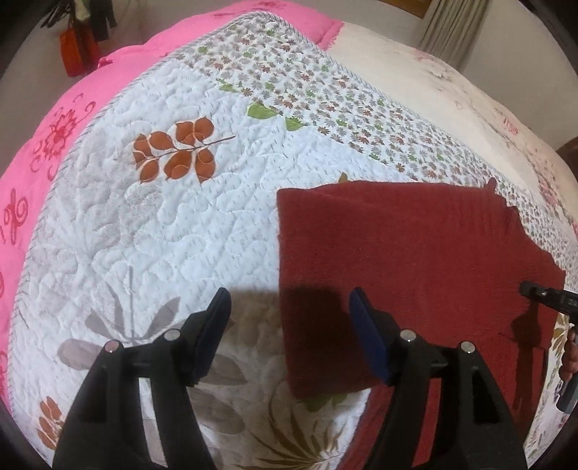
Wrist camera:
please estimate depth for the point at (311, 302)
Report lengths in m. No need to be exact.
around 0.15 metres
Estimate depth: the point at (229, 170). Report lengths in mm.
around 184 millimetres
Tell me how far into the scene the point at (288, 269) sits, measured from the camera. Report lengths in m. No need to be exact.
around 0.16 metres
